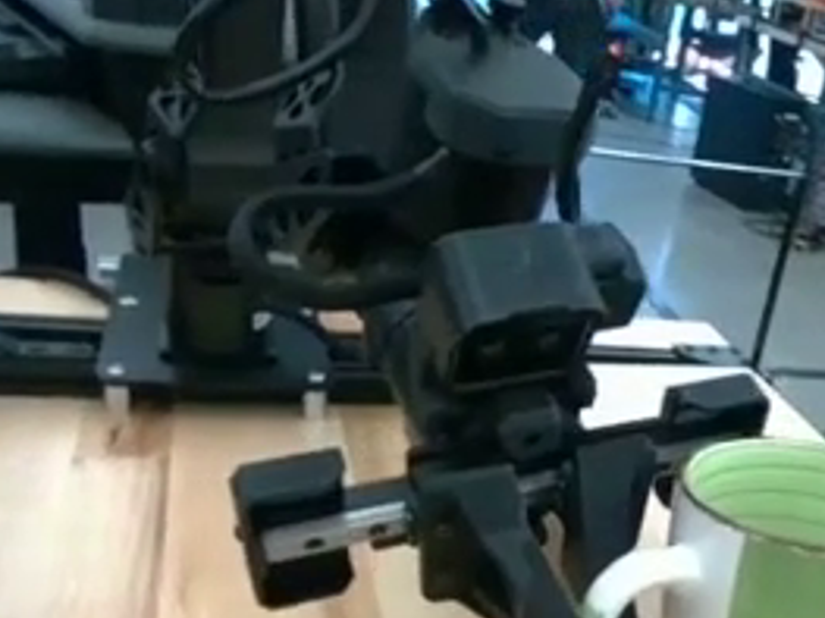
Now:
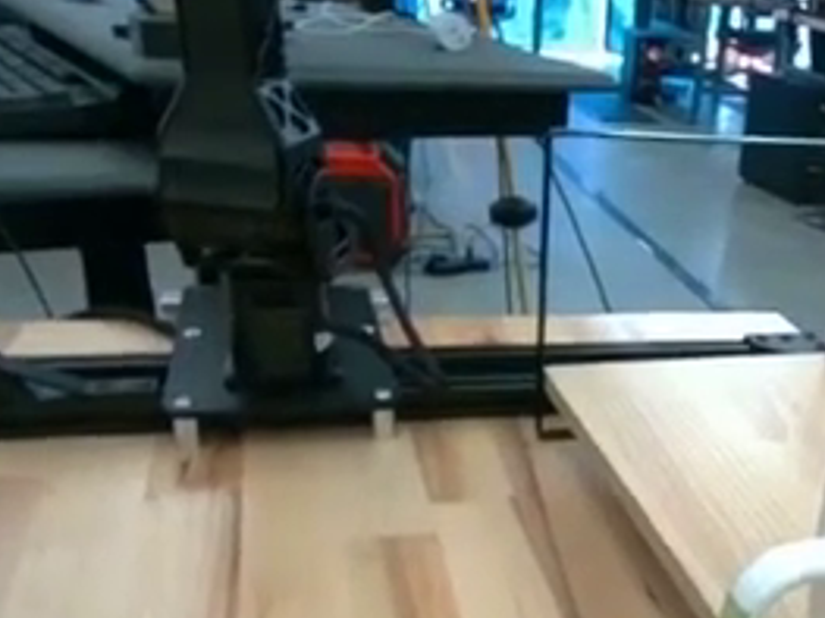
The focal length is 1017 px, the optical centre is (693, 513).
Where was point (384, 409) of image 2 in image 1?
[316, 391]
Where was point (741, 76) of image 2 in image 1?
[700, 78]
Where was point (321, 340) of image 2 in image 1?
[259, 319]
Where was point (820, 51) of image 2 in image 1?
[779, 61]
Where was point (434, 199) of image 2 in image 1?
hidden
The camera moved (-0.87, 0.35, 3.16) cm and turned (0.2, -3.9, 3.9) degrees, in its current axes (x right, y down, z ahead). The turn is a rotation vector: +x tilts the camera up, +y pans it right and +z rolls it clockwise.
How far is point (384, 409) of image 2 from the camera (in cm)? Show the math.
Same point in image 1: (316, 391)
Lens distortion: small
Without the rotation = (316, 391) rotated by (-0.2, 3.9, -3.9) degrees = (386, 420)
Parallax in y = 420 - 409 = 11 px
Pixels from centre = 420 - 513 = -93 px
Depth = (focal length · move down - pixels from centre · move ahead) / parallax = (1017 · 0.35 - (-93) · 3.16) / 11 = (355.95 - (-293.88)) / 11 = 649.83 / 11 = 59.1 cm
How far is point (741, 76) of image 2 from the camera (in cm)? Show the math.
Same point in image 1: (700, 78)
Lens distortion: small
Without the rotation = (700, 78) rotated by (-0.2, 3.9, -3.9) degrees = (740, 80)
Parallax in y = 80 - 76 = 4 px, too small to triangulate
Depth ≈ 455.7 cm
